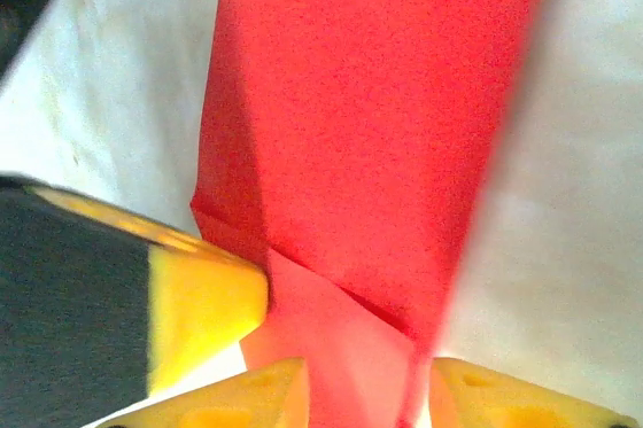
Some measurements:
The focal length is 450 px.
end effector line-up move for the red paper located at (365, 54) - Left 0.0 inches; up 2.3 inches
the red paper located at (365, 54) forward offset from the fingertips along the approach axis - 1.7 inches
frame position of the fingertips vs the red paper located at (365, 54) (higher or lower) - Lower
